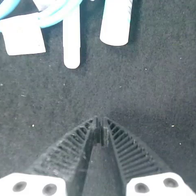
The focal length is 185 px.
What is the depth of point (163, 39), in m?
0.156
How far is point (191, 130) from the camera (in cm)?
15.2
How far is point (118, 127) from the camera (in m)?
0.119
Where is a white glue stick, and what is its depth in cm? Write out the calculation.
Location: (114, 24)
Edges: (102, 20), (130, 23)
Size in pixels = √((130 − 102)² + (23 − 20)²) = 28 px
Real size ≈ 2.2 cm
Depth = focal length × real size / size in pixels = 185 × 2.2 / 28 = 14.5 cm
